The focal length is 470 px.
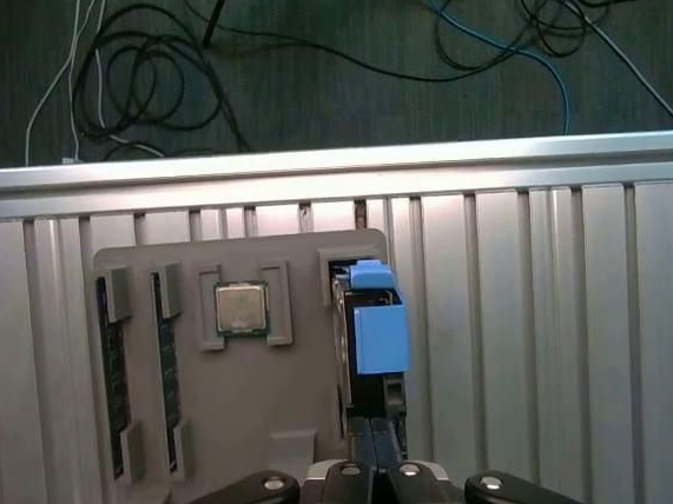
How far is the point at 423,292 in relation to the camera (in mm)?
341

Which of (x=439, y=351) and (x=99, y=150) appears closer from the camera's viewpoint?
(x=439, y=351)

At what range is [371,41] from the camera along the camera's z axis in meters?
1.145

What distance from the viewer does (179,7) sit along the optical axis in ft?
3.764

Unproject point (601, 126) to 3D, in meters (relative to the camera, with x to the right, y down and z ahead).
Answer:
(0.662, -0.313, 1.146)

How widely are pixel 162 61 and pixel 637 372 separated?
1181 mm

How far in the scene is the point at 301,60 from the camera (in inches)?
45.12

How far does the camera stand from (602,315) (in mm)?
340

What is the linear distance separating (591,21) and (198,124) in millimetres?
1004

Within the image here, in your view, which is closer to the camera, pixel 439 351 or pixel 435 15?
pixel 439 351

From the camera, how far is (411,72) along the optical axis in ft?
3.760

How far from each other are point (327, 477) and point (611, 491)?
341 mm

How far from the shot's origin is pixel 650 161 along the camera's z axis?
0.337 metres

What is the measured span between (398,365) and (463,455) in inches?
8.12

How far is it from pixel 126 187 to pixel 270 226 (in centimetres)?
10.7

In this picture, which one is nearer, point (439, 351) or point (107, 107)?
point (439, 351)

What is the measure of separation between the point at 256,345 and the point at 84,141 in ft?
3.471

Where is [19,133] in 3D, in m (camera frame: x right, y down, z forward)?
(-0.789, -0.295, 1.164)

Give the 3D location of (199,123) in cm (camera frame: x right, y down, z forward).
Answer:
(-33.5, -31.7, 115.0)

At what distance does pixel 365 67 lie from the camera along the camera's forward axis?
1.147 meters

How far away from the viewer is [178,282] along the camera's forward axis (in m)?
0.325
